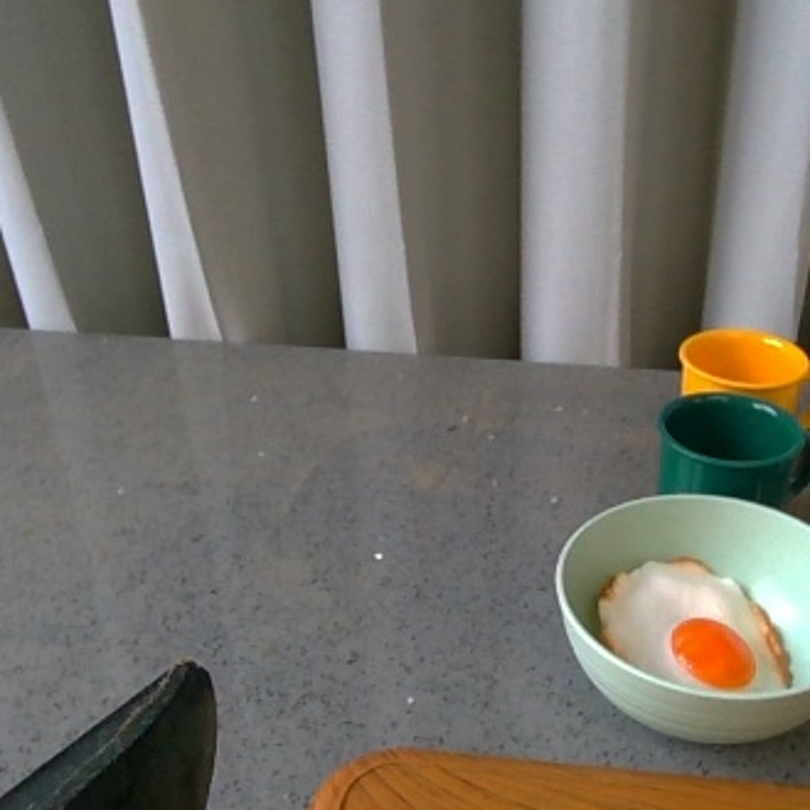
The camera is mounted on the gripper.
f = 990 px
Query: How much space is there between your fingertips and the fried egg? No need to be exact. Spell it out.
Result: thirty-two centimetres
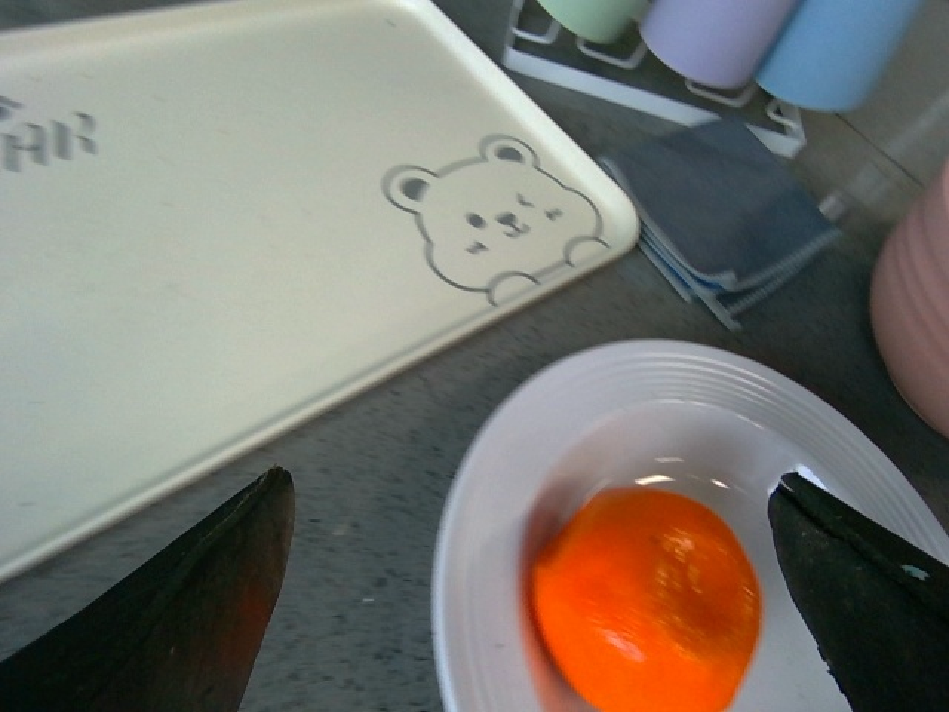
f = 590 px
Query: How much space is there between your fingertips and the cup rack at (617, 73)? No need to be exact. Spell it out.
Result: forty centimetres
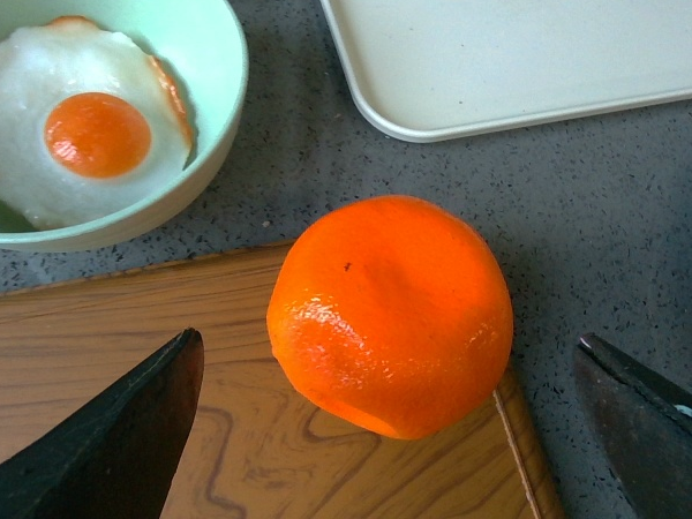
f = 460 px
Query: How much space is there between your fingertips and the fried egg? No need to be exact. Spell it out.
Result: fourteen centimetres
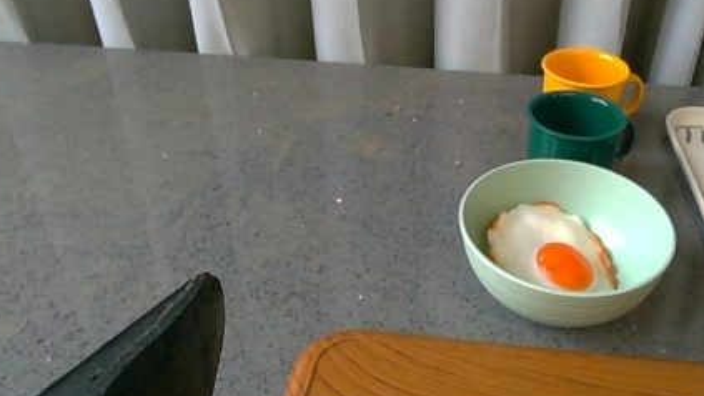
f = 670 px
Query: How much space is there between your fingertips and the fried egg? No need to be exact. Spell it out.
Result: thirty-three centimetres
